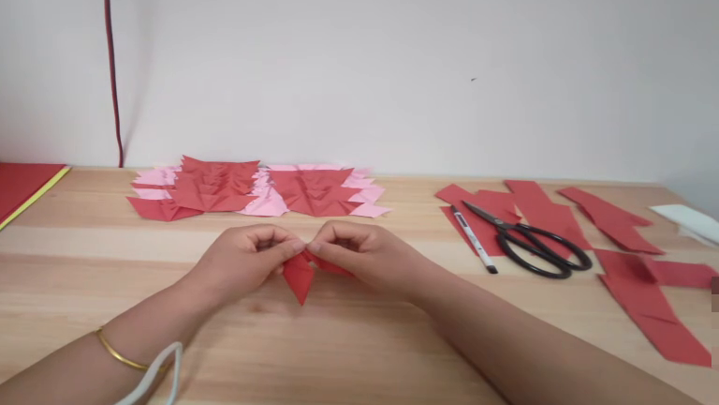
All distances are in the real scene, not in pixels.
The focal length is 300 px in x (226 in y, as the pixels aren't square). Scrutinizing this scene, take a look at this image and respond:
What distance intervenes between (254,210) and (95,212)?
0.226m

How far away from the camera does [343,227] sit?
0.993ft

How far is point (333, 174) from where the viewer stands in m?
0.460

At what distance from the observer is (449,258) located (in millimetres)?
417

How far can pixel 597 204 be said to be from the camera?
0.557 meters

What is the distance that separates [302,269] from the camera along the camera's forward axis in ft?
0.944

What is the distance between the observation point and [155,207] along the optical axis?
0.347m

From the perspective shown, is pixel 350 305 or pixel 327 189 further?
pixel 327 189

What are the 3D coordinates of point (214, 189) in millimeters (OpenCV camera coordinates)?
(-199, -24, 380)

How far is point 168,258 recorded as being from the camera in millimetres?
297

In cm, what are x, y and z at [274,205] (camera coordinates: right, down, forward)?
(-11.5, 0.7, 40.1)

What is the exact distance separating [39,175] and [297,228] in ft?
1.461

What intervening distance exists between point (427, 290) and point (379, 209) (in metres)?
0.187

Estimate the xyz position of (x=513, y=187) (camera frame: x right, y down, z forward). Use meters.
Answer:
(0.224, -0.032, 0.557)

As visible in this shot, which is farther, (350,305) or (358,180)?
(358,180)

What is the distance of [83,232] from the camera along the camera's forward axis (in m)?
0.299

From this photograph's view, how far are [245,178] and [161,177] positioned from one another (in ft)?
0.448

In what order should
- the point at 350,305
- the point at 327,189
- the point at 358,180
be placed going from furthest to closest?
1. the point at 358,180
2. the point at 327,189
3. the point at 350,305

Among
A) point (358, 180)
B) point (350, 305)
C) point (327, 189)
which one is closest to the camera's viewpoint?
point (350, 305)

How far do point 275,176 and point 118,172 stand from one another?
0.268m

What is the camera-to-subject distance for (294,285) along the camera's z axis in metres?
0.279

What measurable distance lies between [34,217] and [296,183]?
37.6 cm

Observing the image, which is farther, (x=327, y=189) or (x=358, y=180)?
(x=358, y=180)
